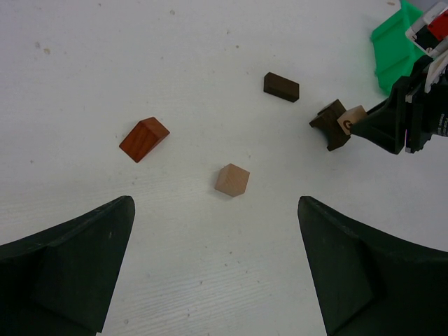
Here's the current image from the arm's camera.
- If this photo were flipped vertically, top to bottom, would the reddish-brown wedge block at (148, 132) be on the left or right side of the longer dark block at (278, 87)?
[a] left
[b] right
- a
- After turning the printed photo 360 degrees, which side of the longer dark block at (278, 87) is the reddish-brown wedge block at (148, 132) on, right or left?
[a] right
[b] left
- b
